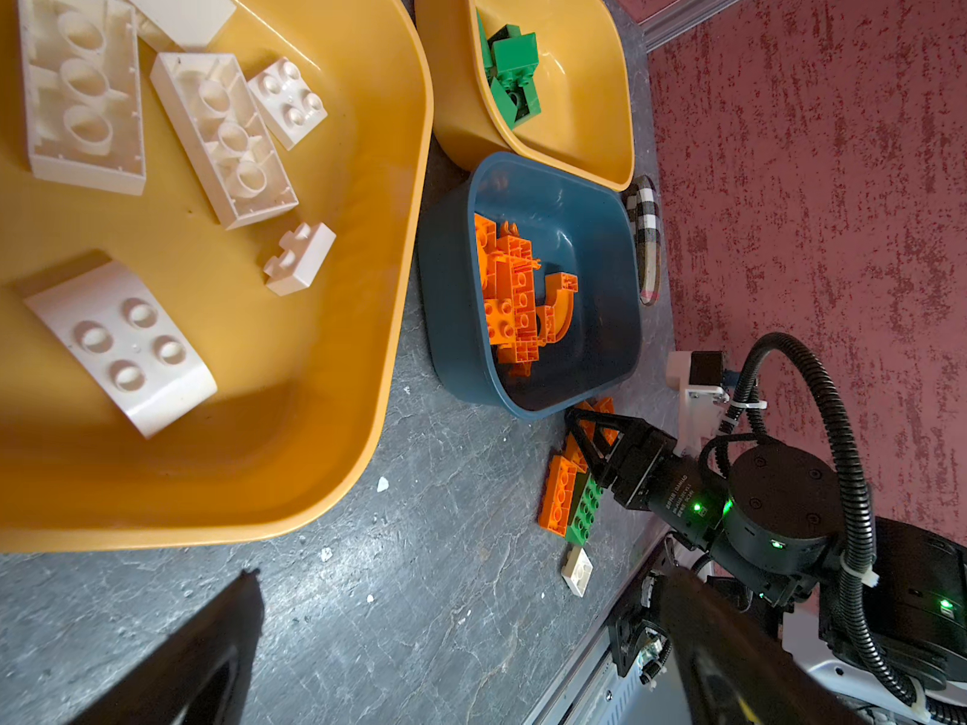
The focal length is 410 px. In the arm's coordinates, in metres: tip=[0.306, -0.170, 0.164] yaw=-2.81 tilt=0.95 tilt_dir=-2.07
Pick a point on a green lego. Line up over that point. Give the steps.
Green lego: pixel (586, 494)
Going straight down, the gripper lands at: (301, 520)
Gap right in the picture ≈ 0.314 m
Gap up in the picture ≈ -0.040 m (measured parallel to the ground, though from here the point appears above the landing spot)
Picture right, in the arm's axes = (cos(yaw), sin(yaw)) = (cos(-2.81), sin(-2.81)) = (-0.946, -0.326)
Picture up, in the arm's axes = (-sin(yaw), cos(yaw)) = (0.326, -0.946)
Move = gap right · picture right + gap up · picture up = 0.314 · (-0.946, -0.326) + (-0.040) · (0.326, -0.946) = (-0.310, -0.065) m
Target = tip + move = (0.306, -0.170) + (-0.310, -0.065) = (-0.004, -0.235) m
Distance to move = √((-0.310)² + (-0.065)²) = 0.317 m
Lined up to begin with (within 0.02 m)? 0.317 ≥ 0.02, so no
